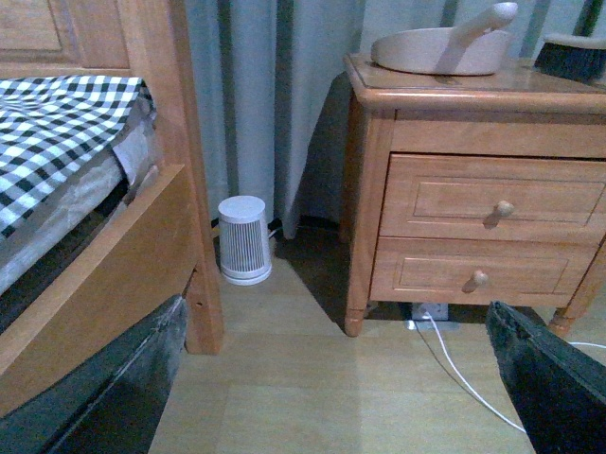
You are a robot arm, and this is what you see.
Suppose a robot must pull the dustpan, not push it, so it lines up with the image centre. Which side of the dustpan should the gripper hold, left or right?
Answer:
Left
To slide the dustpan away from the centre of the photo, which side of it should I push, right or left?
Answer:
Left
